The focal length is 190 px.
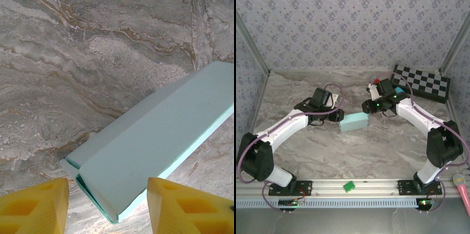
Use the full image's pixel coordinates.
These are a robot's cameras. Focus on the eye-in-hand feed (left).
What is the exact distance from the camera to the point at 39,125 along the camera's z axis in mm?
207

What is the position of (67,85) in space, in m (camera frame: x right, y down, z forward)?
(-0.060, -0.037, 0.224)

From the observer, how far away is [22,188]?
0.633 feet

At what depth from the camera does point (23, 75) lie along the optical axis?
0.207 meters

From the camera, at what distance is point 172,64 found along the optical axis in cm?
28.5

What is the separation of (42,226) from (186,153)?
0.091 metres

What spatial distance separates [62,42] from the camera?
0.750ft

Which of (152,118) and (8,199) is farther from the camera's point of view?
(152,118)

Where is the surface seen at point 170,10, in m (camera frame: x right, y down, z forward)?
(0.081, -0.162, 0.296)

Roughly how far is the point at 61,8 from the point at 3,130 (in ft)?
0.531

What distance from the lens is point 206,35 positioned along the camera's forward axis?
0.317 metres

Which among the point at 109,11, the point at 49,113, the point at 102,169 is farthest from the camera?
the point at 109,11

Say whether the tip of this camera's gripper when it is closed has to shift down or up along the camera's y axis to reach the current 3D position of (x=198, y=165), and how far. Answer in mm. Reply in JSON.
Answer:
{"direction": "down", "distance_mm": 34}

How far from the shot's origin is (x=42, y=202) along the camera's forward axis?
0.065m

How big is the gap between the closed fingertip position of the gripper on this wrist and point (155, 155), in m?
0.039

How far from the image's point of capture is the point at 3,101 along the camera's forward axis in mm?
197

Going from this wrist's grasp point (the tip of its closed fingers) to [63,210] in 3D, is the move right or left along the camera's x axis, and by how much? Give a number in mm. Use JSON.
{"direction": "left", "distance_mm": 19}

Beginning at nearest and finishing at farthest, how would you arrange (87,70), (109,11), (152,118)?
(152,118), (87,70), (109,11)

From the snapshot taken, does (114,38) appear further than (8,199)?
Yes

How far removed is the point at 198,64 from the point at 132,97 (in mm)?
129

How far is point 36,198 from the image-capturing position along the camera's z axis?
69 mm

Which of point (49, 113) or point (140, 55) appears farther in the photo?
point (140, 55)

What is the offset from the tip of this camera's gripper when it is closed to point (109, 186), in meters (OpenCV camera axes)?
(0.000, 0.004, 0.014)

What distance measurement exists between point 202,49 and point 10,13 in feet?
0.903

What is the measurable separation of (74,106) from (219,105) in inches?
5.89

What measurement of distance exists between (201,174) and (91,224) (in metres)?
0.167

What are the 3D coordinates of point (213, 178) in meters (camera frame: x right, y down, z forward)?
(0.139, 0.089, 0.284)
